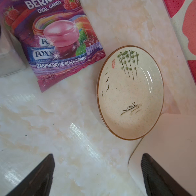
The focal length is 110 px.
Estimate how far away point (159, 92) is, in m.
0.259
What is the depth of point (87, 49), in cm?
18.2
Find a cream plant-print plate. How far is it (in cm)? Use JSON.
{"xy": [130, 93], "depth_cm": 24.8}
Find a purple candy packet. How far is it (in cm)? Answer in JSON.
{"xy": [61, 42], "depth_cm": 15.8}
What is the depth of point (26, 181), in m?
0.064
